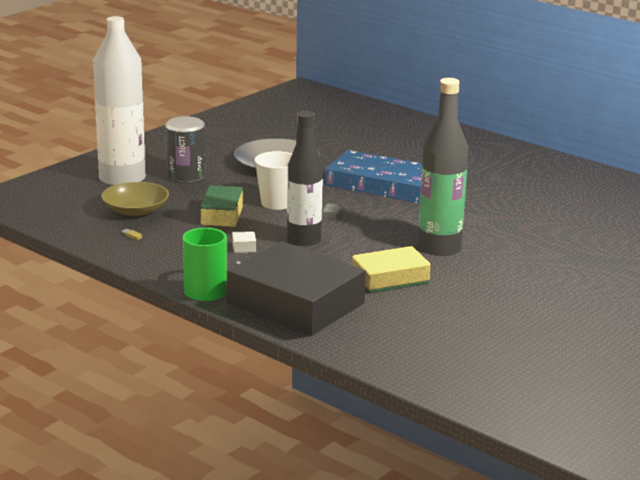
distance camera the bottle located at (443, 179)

231 cm from the camera.

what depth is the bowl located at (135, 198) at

Around 256 cm.

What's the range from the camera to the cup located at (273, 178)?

It's 250 cm away.

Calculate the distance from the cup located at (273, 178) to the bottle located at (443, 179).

That's roughly 35 cm.

